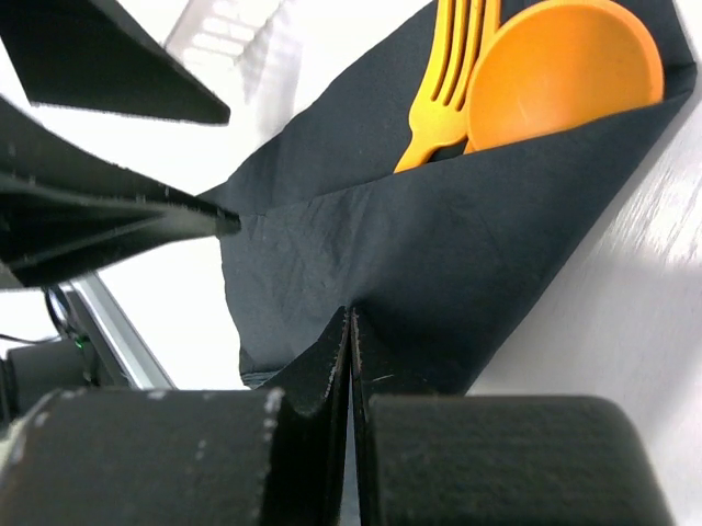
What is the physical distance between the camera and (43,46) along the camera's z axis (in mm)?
150

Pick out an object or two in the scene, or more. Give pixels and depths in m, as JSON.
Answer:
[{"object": "fork", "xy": [444, 88], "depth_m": 0.134}, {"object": "round spoon", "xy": [565, 71], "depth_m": 0.104}]

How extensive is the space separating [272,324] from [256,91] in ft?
0.37

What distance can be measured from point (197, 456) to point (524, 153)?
4.26 inches

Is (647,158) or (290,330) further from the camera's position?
(290,330)

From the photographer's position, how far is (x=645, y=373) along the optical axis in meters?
0.11

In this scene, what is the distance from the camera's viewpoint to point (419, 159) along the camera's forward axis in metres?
0.14

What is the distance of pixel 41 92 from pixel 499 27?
168mm

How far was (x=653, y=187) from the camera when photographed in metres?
0.10

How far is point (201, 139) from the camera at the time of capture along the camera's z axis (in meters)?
0.25

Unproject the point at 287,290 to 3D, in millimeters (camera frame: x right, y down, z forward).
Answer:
(-26, 12, 185)

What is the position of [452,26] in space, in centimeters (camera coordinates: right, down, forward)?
(3.1, -7.1, 12.8)

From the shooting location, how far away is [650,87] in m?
0.09

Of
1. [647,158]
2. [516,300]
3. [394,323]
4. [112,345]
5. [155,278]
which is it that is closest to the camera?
[647,158]

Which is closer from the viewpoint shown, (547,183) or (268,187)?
(547,183)

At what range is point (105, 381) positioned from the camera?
14.97 inches

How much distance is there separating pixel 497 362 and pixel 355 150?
0.09 m

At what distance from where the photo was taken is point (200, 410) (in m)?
0.04
